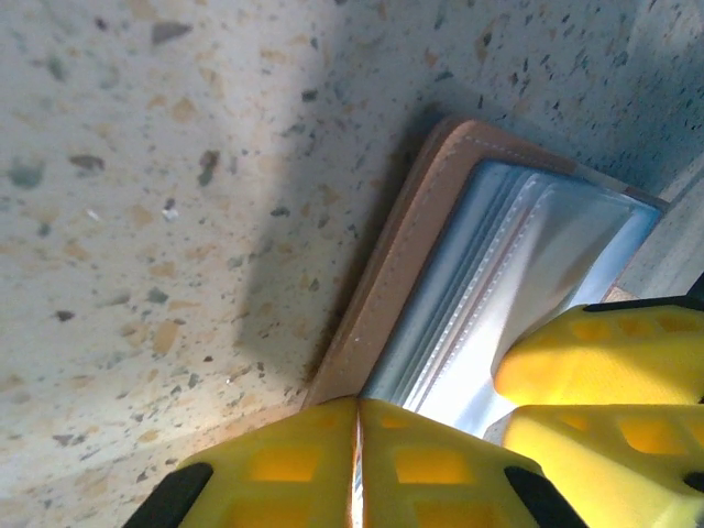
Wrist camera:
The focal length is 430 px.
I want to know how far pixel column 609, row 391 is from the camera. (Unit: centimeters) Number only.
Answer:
12.2
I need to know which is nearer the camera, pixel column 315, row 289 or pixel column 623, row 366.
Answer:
pixel column 315, row 289
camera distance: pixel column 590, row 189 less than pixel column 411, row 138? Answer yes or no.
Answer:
no
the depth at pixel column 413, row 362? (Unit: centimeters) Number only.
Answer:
9.0
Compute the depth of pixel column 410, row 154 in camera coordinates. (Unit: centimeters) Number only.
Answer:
7.0
